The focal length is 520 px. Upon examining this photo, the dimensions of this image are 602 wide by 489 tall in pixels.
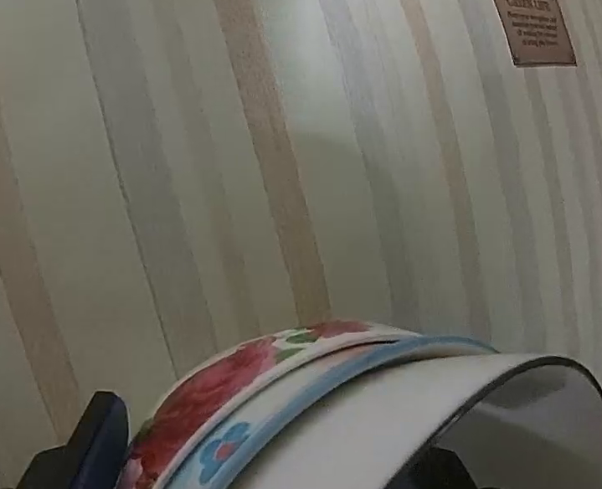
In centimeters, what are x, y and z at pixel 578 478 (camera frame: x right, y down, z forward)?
(7.4, 5.9, 11.1)

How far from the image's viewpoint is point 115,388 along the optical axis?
166 millimetres

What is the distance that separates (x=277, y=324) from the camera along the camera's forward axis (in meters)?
0.19

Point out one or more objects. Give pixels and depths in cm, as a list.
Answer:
- small plaque (532, 21): 27.7 cm
- striped wall (72, 117): 16.1 cm

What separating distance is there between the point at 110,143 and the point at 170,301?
0.06m

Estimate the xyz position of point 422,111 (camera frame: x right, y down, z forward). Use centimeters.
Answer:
(5.7, -6.1, 23.0)

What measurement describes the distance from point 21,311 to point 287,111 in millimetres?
123

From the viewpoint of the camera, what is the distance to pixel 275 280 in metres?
0.19

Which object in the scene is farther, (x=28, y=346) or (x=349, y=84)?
(x=349, y=84)

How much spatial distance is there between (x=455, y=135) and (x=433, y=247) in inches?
2.23

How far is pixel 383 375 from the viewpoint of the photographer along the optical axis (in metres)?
0.08

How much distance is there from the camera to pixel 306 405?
0.258 feet

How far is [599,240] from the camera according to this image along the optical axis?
0.30m

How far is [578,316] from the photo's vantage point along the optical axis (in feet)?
0.94

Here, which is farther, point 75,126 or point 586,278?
point 586,278

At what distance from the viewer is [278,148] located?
196mm
